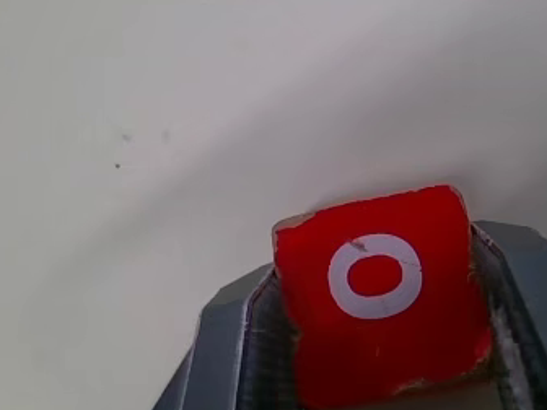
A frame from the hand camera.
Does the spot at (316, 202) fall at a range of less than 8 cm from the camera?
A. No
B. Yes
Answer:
A. No
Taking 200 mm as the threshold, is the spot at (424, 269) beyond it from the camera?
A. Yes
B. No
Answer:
B. No
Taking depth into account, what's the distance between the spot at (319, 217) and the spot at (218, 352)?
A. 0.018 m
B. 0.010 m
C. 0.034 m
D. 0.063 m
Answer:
C. 0.034 m
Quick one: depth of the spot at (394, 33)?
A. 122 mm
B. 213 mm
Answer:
A. 122 mm
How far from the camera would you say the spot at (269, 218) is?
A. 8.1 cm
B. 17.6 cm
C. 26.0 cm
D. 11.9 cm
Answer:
D. 11.9 cm
